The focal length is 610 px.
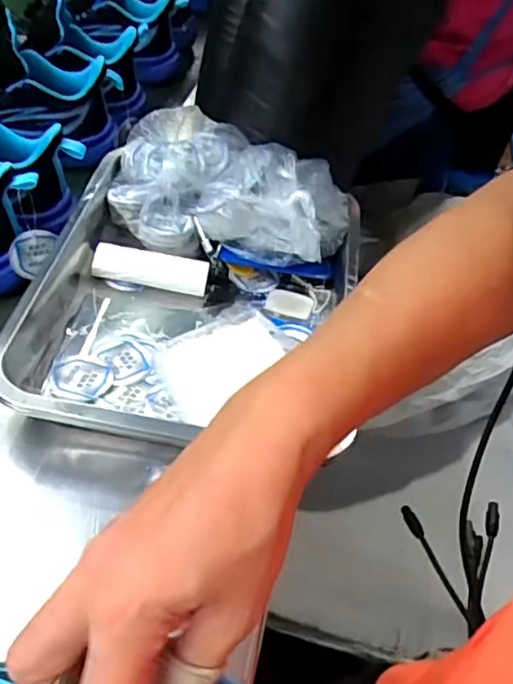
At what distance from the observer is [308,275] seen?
0.594m

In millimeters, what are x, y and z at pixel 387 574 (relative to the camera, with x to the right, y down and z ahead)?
(214, 381, 988)

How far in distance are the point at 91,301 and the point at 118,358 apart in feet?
0.238

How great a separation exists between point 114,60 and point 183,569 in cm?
73.2

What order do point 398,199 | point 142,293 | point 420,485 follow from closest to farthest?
point 142,293
point 420,485
point 398,199

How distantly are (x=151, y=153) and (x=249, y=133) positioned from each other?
0.340ft

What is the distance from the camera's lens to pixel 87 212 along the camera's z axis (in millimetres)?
607

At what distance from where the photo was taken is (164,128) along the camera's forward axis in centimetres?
60.2

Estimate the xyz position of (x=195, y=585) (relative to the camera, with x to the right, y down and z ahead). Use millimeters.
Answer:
(-20, 81, 200)

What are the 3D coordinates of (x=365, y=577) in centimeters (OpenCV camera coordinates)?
(17.7, 38.5, 98.3)

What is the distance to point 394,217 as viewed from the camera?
1.178 meters

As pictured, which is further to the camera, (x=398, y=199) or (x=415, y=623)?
(x=398, y=199)

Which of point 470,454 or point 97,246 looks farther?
point 470,454

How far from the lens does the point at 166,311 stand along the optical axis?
0.551 m

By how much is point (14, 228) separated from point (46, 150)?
0.086 metres

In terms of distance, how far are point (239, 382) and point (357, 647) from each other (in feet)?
2.149

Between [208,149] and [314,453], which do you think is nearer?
[314,453]

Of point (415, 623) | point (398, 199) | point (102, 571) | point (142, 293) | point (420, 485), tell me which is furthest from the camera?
point (398, 199)

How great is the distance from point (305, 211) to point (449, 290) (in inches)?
11.47

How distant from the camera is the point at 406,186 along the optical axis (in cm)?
122.4

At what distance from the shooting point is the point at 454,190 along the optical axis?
4.087 ft

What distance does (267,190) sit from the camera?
0.554 m

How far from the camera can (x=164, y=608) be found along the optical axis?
198 millimetres
